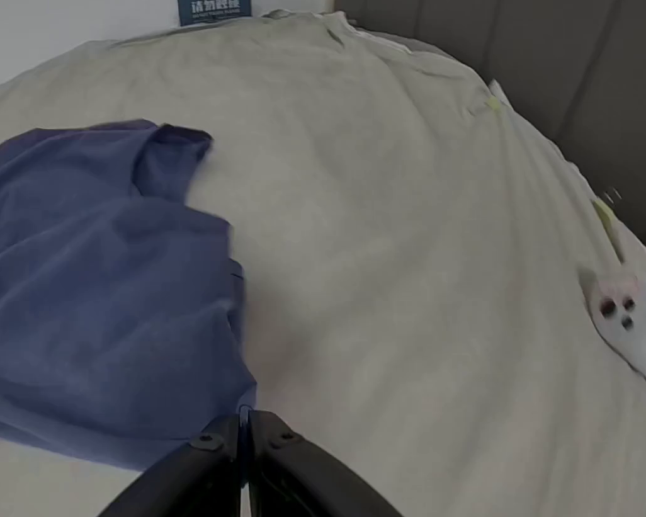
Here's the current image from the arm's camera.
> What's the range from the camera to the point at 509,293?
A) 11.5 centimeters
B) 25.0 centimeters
B) 25.0 centimeters
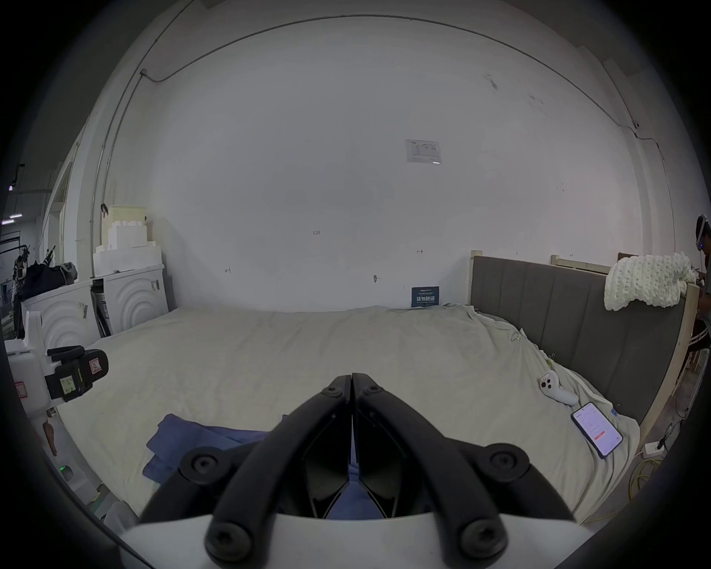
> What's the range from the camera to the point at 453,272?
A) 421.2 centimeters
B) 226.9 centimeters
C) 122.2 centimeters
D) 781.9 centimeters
C) 122.2 centimeters
